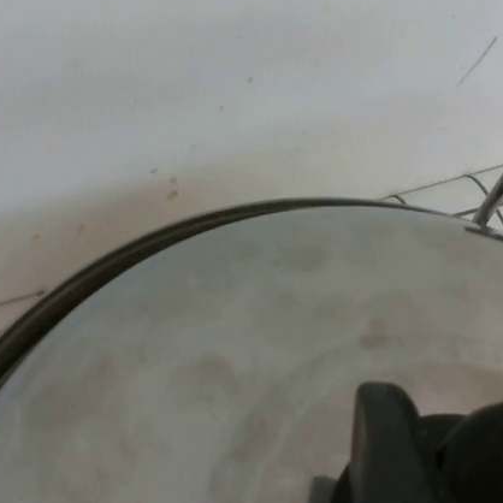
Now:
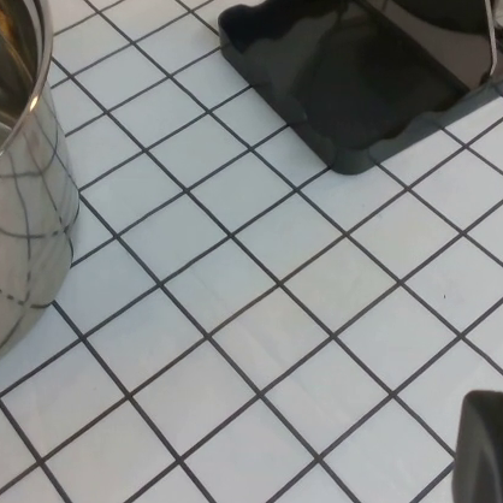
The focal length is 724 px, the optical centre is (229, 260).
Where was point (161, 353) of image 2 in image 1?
out of view
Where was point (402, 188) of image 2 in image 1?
out of view
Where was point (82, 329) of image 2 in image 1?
out of view
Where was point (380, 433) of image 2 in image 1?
out of view
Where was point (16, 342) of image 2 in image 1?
out of view
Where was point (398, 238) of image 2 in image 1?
out of view
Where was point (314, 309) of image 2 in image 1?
out of view
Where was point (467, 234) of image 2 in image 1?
out of view
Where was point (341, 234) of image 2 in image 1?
out of view
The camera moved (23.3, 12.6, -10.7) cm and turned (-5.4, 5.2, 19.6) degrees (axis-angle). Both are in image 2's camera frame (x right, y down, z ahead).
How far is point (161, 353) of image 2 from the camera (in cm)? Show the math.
In image 1: out of view, so can't triangulate
Depth ~ 36.6 cm
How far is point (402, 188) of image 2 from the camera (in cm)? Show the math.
In image 1: out of view, so can't triangulate
Depth ~ 41.6 cm
